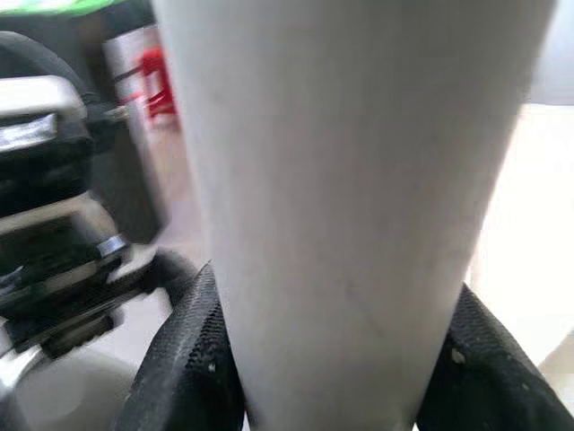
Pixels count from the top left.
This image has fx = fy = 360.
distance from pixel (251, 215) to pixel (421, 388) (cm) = 4
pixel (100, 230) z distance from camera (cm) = 17
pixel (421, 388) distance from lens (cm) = 6
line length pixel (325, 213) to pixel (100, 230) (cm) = 15
